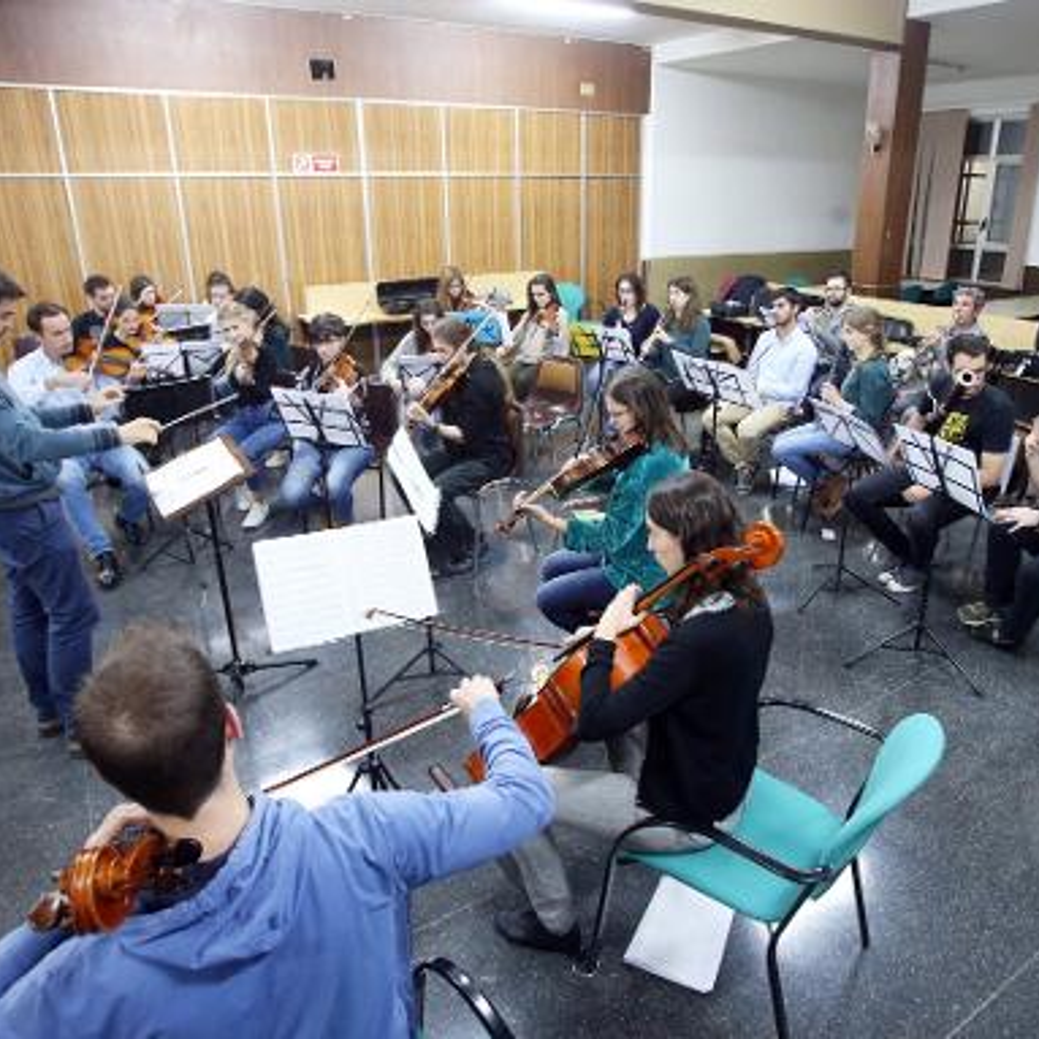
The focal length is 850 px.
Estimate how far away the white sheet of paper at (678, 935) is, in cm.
233.6
